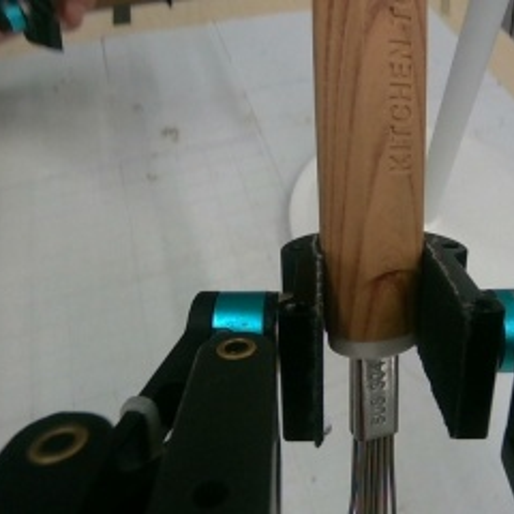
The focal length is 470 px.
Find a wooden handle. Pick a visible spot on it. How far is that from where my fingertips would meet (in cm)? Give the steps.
Where the fingertips would meet: pixel (357, 283), depth: about 11.2 cm
Wooden handle: pixel (369, 31), depth: about 8.5 cm
Forward = object depth - fingertip depth = 8.5 - 11.2 = -2.7 cm
Right of the fingertips: about 0.0 cm
Down from the fingertips: about -4.8 cm
Distance = sqrt(forward^2 + right^2 + down^2) = sqrt((-2.7)^2 + 0.0^2 + (-4.8)^2) = 5.5 cm
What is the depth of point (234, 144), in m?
0.413
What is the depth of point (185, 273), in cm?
33.4
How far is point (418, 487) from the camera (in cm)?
25.8
